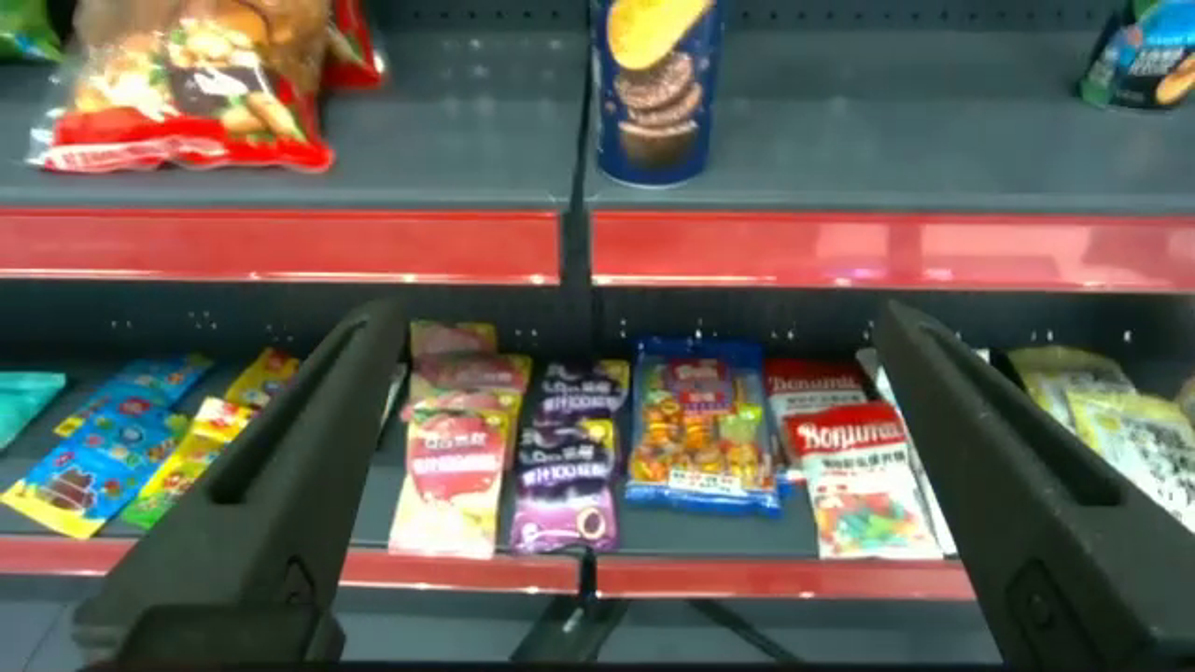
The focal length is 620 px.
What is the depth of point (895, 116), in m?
0.411
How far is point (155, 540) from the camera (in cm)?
7.1
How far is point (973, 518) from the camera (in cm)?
9.7
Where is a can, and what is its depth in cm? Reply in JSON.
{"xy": [658, 36], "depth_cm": 29.3}
